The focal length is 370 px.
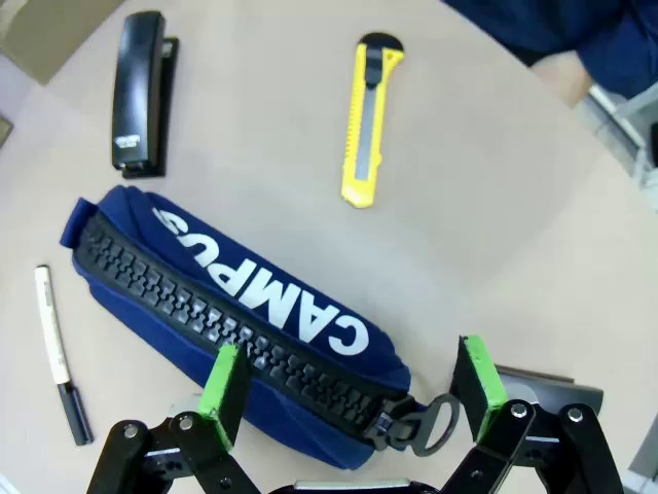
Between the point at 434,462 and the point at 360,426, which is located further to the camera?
the point at 434,462

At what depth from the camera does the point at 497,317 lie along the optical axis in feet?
0.851

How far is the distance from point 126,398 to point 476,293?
26.2 cm

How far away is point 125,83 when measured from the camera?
201mm

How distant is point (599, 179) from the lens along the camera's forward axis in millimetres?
287

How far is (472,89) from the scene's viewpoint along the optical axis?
0.909 feet

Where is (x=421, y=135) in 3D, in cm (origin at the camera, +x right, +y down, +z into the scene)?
(6.8, -8.9, 26.6)

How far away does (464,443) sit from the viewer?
247 millimetres

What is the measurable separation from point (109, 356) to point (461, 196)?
28.0cm

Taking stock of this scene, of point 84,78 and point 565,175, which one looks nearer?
point 84,78

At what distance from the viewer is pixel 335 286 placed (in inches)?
9.76

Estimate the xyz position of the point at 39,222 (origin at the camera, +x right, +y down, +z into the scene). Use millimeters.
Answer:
(-223, -24, 227)

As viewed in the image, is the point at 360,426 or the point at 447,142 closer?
the point at 360,426

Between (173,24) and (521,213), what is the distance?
0.325m

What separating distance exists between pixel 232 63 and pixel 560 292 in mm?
319

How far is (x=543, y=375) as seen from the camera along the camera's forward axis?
0.259m

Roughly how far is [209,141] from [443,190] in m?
0.172

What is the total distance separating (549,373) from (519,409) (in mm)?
220

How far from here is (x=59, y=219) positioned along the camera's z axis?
0.229 metres

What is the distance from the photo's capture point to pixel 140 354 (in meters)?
0.228

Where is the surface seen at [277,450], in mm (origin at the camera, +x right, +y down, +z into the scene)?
(-36, 134, 232)

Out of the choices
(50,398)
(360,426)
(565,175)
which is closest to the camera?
(360,426)

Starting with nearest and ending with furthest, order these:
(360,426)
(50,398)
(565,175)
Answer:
(360,426) < (50,398) < (565,175)
